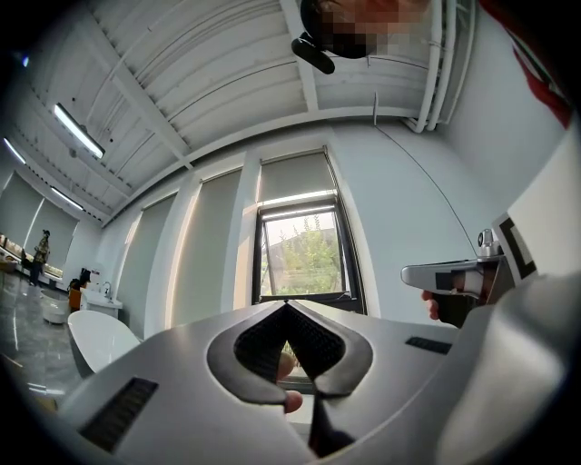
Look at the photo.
### Estimate the real-world distance between the point at (353, 173) and the point at (202, 240).
1. 140.9 cm
2. 1123.0 cm
3. 281.4 cm
4. 562.2 cm
1

### Who's farther from the camera here, the point at (198, 206) or the point at (202, 240)?
1. the point at (202, 240)
2. the point at (198, 206)
2

### Can you tell me whether the point at (388, 316) or the point at (266, 280) is closer to the camera?
1. the point at (266, 280)
2. the point at (388, 316)
2

### Let me know the depth of the point at (208, 306).
1. 90.9 cm
2. 48.3 cm
1

### farther from camera: the point at (353, 173) or the point at (376, 272)?
1. the point at (376, 272)
2. the point at (353, 173)
2

### how far between the point at (376, 272) and the point at (198, 206)
1. 321.3 cm
2. 178.3 cm
2

